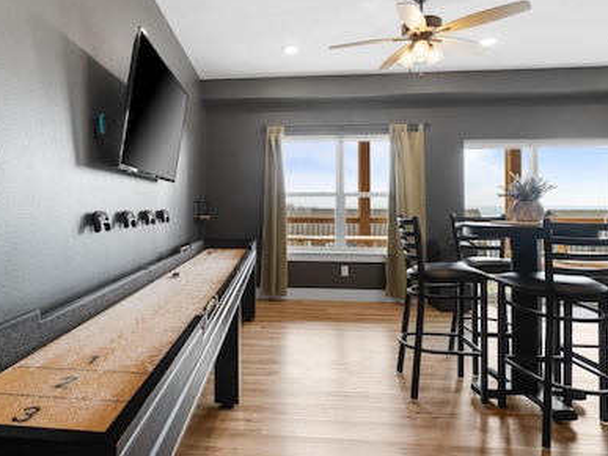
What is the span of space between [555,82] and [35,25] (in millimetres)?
5195

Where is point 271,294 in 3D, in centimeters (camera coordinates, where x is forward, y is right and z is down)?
(520, -43, 78)

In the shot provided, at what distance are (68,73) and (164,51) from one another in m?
1.71

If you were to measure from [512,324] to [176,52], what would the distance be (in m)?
3.25

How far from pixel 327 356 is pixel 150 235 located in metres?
1.60

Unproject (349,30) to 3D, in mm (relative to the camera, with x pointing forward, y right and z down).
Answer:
(3675, 358, -1667)

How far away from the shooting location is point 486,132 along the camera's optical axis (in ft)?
17.7

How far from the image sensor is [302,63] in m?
4.51

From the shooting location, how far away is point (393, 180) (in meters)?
5.28

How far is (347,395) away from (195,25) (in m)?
2.97

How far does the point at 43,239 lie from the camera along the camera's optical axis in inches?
57.7

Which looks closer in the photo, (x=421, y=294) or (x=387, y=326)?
(x=421, y=294)

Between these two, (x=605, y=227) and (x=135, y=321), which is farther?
(x=605, y=227)

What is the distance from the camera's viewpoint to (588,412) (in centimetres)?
271

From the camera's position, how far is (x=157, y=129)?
7.92 ft

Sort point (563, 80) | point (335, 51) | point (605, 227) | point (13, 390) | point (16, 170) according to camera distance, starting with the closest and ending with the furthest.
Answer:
point (13, 390) → point (16, 170) → point (605, 227) → point (335, 51) → point (563, 80)

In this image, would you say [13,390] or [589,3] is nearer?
[13,390]

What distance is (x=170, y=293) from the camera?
1979mm

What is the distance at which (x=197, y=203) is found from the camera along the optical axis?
4.67m

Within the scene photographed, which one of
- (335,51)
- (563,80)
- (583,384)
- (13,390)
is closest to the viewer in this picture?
(13,390)

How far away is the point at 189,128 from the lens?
426 cm

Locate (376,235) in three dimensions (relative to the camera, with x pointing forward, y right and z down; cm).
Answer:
(566, 85, 7)

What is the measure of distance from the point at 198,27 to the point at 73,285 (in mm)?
2581
